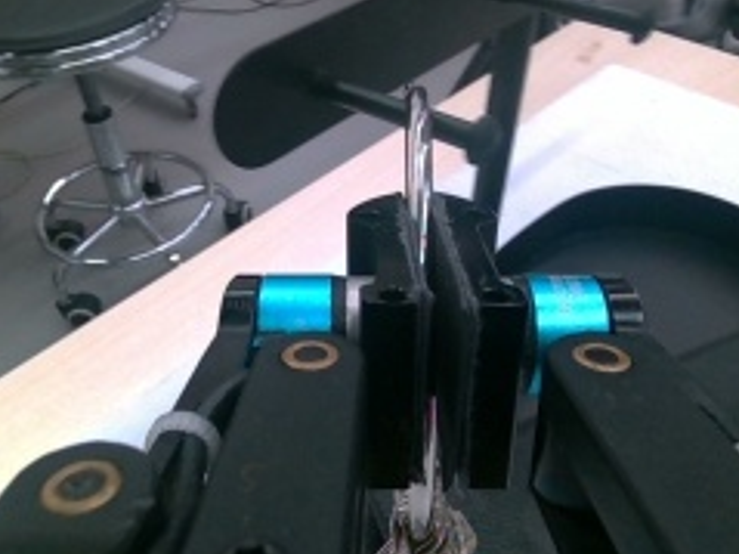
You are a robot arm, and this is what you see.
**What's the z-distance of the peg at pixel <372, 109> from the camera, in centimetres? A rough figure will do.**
about 13 centimetres

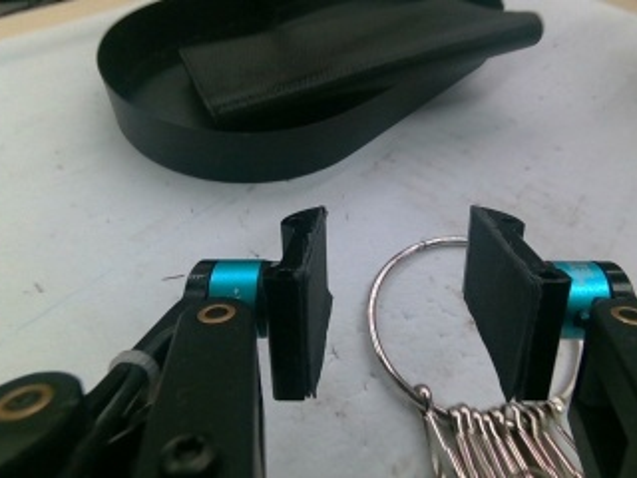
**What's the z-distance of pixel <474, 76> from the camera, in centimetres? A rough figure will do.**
about 29 centimetres

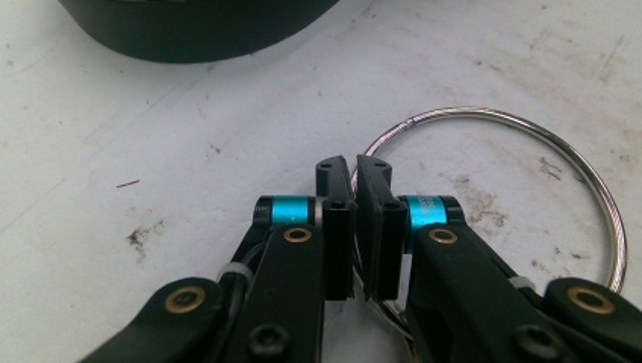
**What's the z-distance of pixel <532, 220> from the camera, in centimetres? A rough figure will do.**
about 11 centimetres

